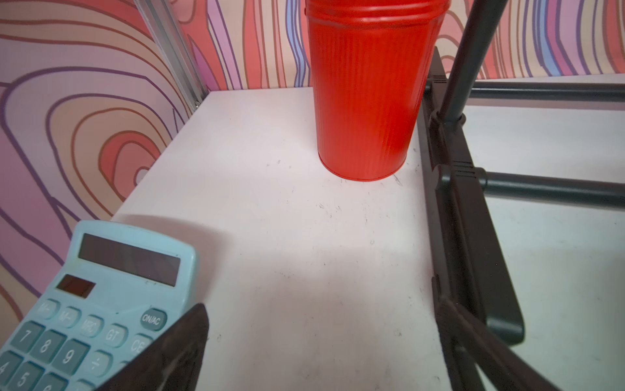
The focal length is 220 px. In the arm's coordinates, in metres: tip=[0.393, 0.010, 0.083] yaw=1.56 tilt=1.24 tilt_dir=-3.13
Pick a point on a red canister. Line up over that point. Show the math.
Red canister: pixel (372, 38)
Going straight down, the gripper lands at: (320, 352)
Gap right in the picture ≈ 0.044 m
Gap up in the picture ≈ 0.138 m
Picture right, in the arm's axes = (cos(yaw), sin(yaw)) = (cos(1.56), sin(1.56)) = (0.011, 1.000)
Picture up, in the arm's axes = (-sin(yaw), cos(yaw)) = (-1.000, 0.011)
Move = gap right · picture right + gap up · picture up = 0.044 · (0.011, 1.000) + 0.138 · (-1.000, 0.011) = (-0.138, 0.046) m
New position = tip + move = (0.393, 0.010) + (-0.138, 0.046) = (0.255, 0.056) m
Distance to move = √((-0.138)² + 0.046²) = 0.145 m
Lined up to begin with (within 0.02 m)? 0.145 ≥ 0.02, so no
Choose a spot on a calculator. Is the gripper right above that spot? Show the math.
Calculator: pixel (120, 291)
Going straight down, the gripper lands at: (320, 352)
Gap right in the picture ≈ -0.139 m
Gap up in the picture ≈ 0.030 m
Picture right, in the arm's axes = (cos(yaw), sin(yaw)) = (cos(1.56), sin(1.56)) = (0.011, 1.000)
Picture up, in the arm's axes = (-sin(yaw), cos(yaw)) = (-1.000, 0.011)
Move = gap right · picture right + gap up · picture up = -0.139 · (0.011, 1.000) + 0.030 · (-1.000, 0.011) = (-0.032, -0.139) m
New position = tip + move = (0.393, 0.010) + (-0.032, -0.139) = (0.361, -0.129) m
Distance to move = √((-0.032)² + (-0.139)²) = 0.143 m
Lined up (within 0.02 m)? 0.143 ≥ 0.02, so no
